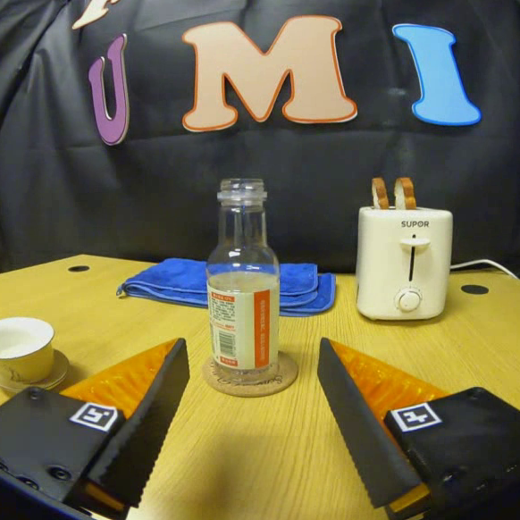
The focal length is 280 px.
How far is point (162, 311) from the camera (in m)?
0.40
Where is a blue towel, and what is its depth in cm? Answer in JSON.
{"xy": [173, 282], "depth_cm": 48.2}
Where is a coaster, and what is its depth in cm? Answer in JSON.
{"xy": [269, 387], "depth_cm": 20.9}
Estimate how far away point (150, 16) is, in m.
0.57
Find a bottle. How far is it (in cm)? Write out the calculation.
Pixel: (241, 262)
Opposite edges: (207, 281), (278, 281)
Apparent span = 278 - 207 = 71 px
Real span ≈ 5.3 cm
Depth = focal length × real span / apparent span = 280 × 5.3 / 71 = 20.9 cm
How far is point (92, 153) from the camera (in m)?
0.66
